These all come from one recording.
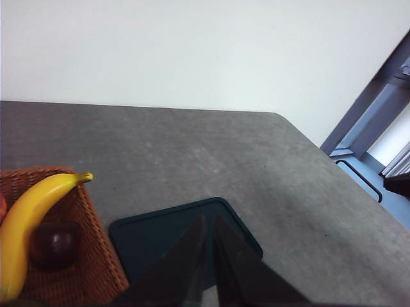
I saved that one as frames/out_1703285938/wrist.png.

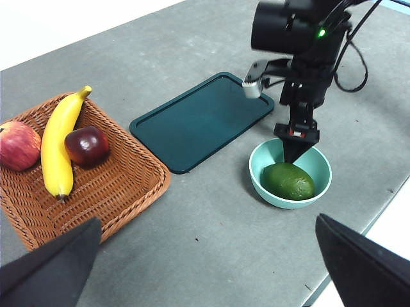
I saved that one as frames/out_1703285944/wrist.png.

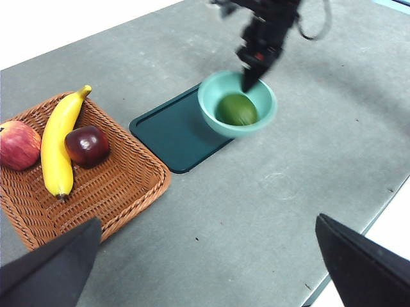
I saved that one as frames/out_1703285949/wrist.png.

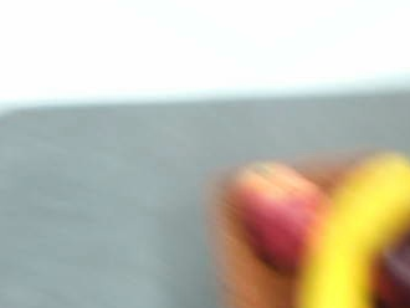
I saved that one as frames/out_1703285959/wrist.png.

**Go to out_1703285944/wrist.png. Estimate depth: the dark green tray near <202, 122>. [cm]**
Approx. 55.2 centimetres

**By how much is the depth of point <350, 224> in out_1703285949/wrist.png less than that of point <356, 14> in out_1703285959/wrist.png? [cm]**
26.8 centimetres

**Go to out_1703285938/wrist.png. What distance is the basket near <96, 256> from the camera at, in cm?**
Approx. 38.6 centimetres

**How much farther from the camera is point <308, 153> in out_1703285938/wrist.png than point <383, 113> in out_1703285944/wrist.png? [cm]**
42.7 centimetres

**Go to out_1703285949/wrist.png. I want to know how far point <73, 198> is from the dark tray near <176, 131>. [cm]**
Approx. 20.4 centimetres

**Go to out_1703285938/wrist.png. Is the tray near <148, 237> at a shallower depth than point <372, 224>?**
Yes

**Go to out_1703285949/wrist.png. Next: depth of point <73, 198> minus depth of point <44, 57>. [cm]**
Approx. -24.9 centimetres

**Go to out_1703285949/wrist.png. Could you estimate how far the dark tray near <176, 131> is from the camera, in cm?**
Approx. 53.6 centimetres

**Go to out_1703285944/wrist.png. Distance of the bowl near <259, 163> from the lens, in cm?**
Approx. 47.5 centimetres

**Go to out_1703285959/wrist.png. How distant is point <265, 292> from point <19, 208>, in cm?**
Approx. 29.9 centimetres

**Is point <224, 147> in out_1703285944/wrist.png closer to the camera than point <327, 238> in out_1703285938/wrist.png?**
Yes

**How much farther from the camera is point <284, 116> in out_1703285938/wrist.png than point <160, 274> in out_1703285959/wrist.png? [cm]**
68.5 centimetres

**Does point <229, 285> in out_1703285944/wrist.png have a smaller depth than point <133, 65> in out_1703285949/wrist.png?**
Yes

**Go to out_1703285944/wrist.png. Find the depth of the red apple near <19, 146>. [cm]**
Approx. 43.4 centimetres

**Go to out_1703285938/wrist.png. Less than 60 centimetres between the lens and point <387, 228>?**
No

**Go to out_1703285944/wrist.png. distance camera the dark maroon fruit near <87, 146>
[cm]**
Approx. 44.0 centimetres

